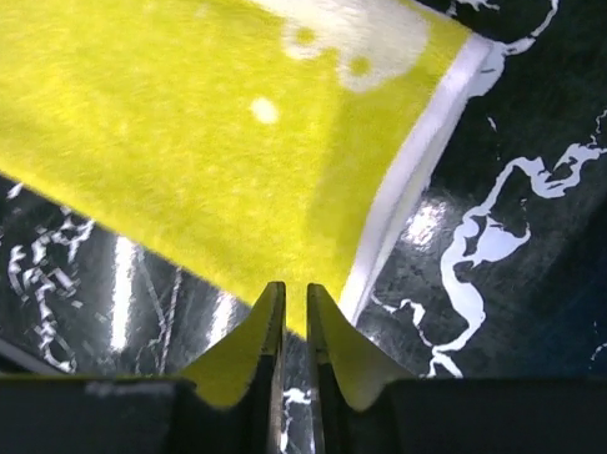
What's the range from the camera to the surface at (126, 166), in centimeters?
around 19.5 cm
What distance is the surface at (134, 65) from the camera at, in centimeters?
around 17.6 cm
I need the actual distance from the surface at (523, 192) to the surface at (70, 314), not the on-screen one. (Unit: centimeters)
around 25.1 cm
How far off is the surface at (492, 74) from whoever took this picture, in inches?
around 6.0 in
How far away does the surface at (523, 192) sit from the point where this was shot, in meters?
around 0.164 m
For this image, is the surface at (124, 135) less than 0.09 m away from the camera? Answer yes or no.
no
